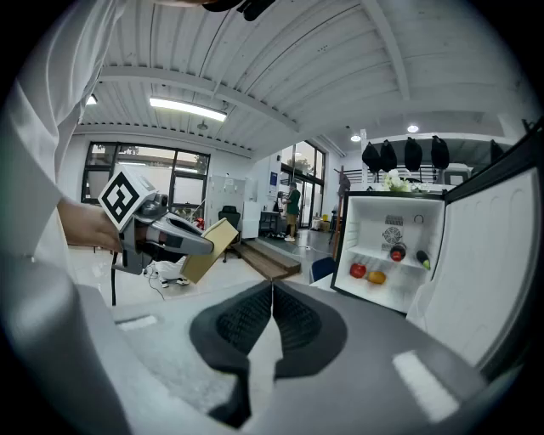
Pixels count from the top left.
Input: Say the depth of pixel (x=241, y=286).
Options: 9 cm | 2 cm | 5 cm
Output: 9 cm
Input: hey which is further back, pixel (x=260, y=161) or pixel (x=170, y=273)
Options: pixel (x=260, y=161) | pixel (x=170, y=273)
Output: pixel (x=260, y=161)
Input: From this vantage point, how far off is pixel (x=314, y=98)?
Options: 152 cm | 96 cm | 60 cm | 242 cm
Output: 152 cm
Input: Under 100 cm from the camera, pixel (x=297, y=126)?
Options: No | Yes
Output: No
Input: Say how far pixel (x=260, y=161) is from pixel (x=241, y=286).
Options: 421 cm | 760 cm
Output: 421 cm
